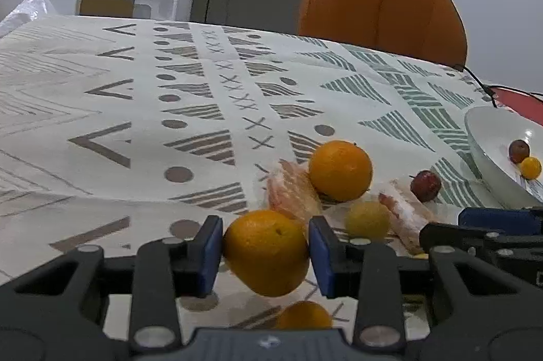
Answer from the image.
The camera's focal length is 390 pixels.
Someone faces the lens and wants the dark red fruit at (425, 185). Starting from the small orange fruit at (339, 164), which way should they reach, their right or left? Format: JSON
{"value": "left"}
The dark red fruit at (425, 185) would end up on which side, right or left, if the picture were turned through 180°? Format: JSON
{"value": "left"}
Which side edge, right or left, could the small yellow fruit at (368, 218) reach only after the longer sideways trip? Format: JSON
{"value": "left"}
